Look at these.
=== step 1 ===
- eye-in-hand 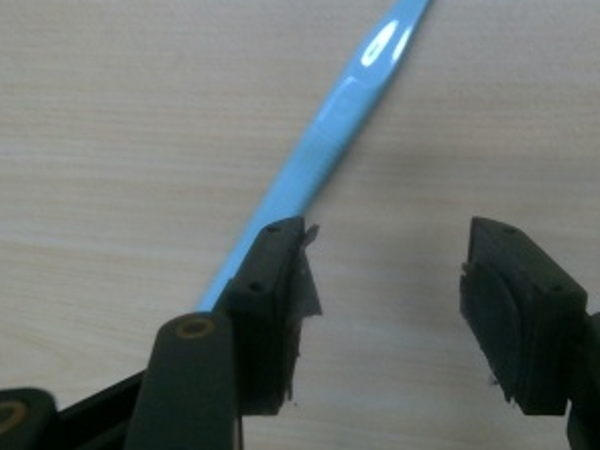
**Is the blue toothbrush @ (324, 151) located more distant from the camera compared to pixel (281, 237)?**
Yes

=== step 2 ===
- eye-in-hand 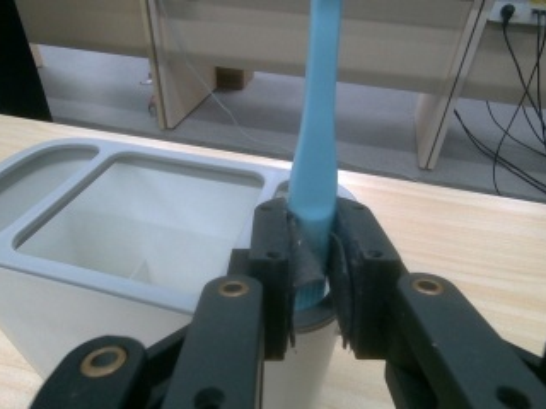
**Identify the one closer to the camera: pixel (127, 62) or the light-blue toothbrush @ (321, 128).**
The light-blue toothbrush @ (321, 128)

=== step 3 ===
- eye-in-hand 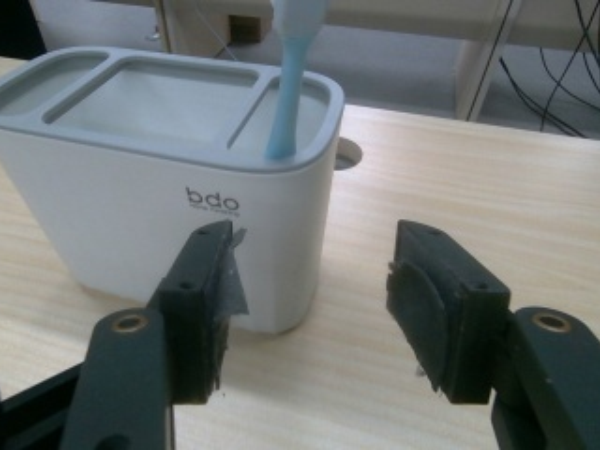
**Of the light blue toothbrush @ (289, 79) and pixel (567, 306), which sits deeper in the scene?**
Pixel (567, 306)

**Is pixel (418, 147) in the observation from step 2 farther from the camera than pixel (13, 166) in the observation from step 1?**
Yes

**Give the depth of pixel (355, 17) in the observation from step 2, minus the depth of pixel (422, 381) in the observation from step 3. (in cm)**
113.3 cm

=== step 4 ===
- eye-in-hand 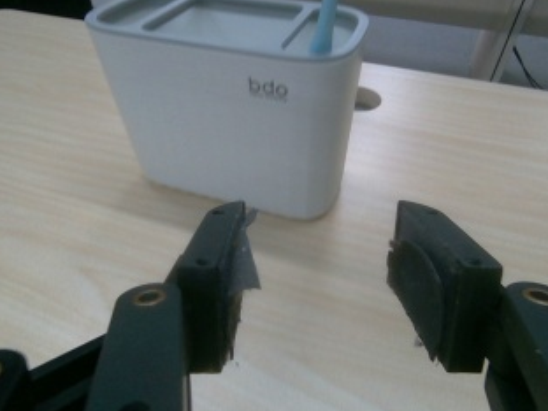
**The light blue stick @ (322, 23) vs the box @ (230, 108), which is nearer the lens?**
The light blue stick

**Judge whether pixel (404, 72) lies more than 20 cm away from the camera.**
Yes

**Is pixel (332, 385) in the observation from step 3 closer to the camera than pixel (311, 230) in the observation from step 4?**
Yes

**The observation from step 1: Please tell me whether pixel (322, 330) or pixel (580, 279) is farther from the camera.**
Pixel (322, 330)

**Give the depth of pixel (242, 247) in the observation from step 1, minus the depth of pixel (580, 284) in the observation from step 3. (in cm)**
-10.4 cm

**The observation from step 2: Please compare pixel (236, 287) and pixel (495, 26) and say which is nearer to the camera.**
Pixel (236, 287)

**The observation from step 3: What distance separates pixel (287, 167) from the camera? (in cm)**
13.6 cm

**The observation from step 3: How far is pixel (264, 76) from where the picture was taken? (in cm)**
18.5 cm

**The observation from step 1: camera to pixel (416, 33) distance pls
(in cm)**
11.8 cm

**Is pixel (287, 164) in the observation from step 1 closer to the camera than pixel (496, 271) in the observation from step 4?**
No

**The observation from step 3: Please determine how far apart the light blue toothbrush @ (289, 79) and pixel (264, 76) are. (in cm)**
6.5 cm

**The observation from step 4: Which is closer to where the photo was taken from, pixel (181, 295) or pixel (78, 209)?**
Pixel (181, 295)

